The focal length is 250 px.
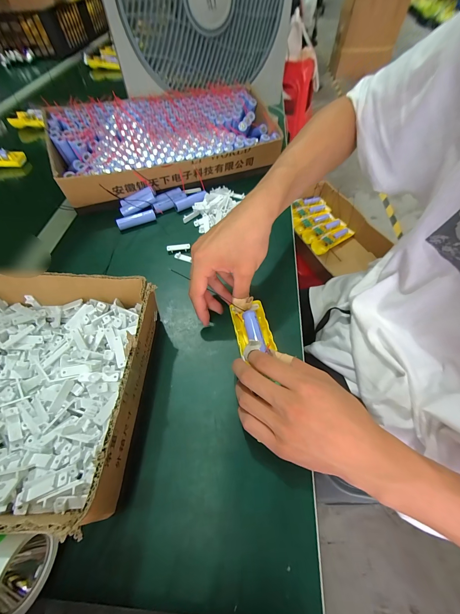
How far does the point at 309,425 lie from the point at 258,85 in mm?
752

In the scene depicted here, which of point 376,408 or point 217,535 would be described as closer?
point 217,535

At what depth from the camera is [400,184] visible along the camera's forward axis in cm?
32.2

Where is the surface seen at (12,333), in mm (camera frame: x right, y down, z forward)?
(-258, 32, 300)

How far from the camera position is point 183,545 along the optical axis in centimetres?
21.5

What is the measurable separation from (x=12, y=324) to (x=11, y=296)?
3.4cm

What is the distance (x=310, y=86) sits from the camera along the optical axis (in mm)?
2115

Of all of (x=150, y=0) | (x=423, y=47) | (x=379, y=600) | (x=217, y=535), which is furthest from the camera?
(x=379, y=600)

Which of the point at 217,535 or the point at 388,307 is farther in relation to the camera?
the point at 388,307

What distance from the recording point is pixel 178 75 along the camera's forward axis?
0.534 m

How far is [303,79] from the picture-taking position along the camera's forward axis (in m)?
2.066

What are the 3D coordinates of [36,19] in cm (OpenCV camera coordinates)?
(-78.0, -116.0, 101.8)

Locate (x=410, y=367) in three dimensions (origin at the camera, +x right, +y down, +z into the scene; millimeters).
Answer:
(216, 72, 303)

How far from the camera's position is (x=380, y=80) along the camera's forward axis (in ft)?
1.004

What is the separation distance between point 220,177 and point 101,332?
1.249 feet

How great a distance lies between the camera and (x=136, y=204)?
17.45 inches

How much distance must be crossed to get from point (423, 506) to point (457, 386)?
0.496 ft

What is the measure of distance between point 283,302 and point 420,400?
0.194 m

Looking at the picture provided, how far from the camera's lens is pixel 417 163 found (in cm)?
29.9

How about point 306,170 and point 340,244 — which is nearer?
point 306,170

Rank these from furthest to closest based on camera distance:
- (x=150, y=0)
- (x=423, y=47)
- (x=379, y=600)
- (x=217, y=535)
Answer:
(x=379, y=600) → (x=150, y=0) → (x=423, y=47) → (x=217, y=535)

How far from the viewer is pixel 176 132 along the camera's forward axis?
493 mm

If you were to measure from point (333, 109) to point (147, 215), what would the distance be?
1.050 feet
